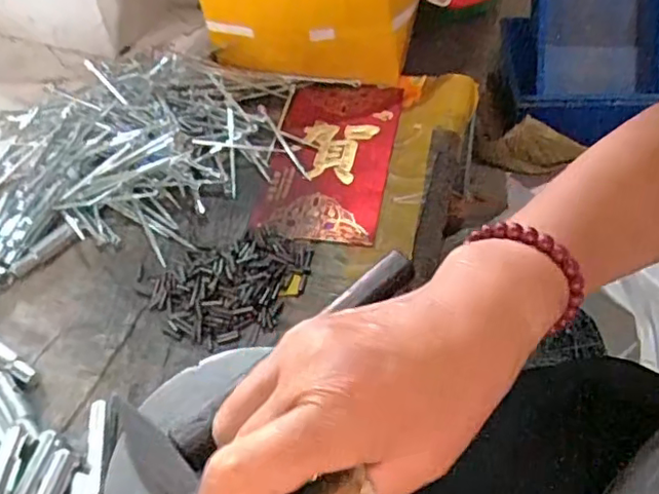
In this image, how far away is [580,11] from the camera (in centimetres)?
138.1

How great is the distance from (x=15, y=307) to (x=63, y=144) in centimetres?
12.3

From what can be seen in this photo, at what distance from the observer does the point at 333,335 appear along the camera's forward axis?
0.768ft

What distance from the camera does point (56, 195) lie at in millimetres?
438

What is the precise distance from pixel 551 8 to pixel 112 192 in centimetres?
126.1

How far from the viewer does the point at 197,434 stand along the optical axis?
11.76 inches

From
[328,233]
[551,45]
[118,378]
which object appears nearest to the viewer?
[118,378]

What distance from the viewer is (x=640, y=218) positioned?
1.063ft

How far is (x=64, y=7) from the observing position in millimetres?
545

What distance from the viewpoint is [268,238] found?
1.329 ft

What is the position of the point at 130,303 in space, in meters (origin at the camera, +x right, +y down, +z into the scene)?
(-0.118, 0.035, 0.388)

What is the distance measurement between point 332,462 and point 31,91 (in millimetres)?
455

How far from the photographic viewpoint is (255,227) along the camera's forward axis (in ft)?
1.354

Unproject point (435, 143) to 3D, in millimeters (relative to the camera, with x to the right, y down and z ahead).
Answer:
(79, -76, 448)

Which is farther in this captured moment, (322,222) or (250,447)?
(322,222)

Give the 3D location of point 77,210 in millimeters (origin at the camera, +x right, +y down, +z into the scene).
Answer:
(-165, -24, 435)

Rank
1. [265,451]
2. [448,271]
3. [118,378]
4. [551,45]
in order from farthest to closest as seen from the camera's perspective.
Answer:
1. [551,45]
2. [118,378]
3. [448,271]
4. [265,451]

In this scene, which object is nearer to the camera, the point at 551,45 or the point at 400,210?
the point at 400,210

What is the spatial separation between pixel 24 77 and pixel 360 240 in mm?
338

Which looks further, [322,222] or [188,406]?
[322,222]

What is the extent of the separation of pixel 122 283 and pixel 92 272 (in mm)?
24

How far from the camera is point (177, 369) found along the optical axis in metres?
0.351

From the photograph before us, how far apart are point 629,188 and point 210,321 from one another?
0.247m
